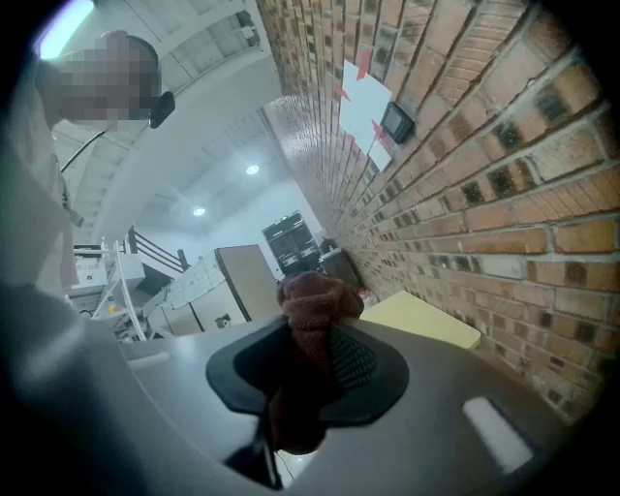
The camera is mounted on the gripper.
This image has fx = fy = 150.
what depth is the brown cloth at column 307, row 334 at
No need to be exact. -> It's roughly 8 centimeters from the lens.
How far away does the point at column 412, row 222 sit from the point where this was shot? No need to be exact. -> The camera is 48 centimeters from the point at column 412, row 222.
What's the z-distance of the point at column 323, row 196 from the camera? No need to be exact. -> The depth is 196 centimeters.
